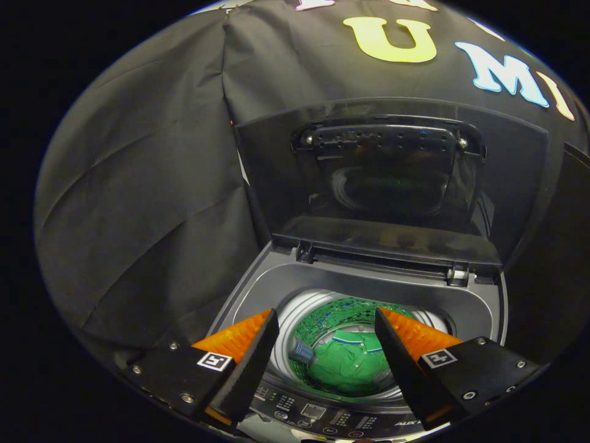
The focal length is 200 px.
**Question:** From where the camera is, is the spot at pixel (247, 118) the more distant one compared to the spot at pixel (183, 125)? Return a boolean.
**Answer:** true

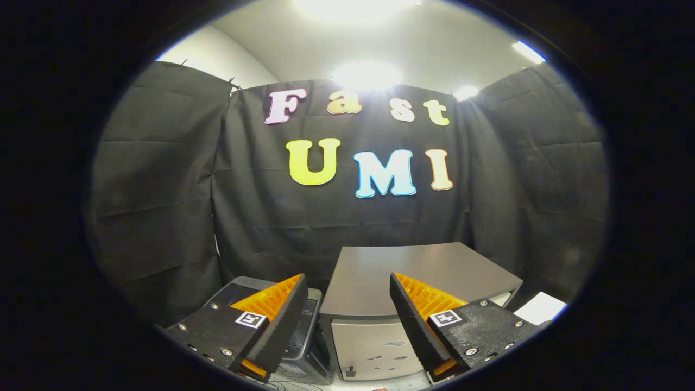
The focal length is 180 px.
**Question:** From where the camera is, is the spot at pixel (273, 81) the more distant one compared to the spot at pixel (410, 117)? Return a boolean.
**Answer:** true

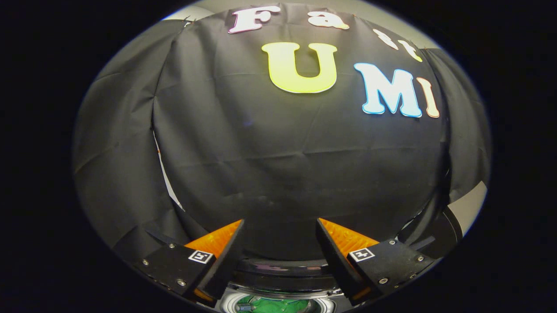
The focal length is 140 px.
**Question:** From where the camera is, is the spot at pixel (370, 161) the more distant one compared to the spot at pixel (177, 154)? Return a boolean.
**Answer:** true

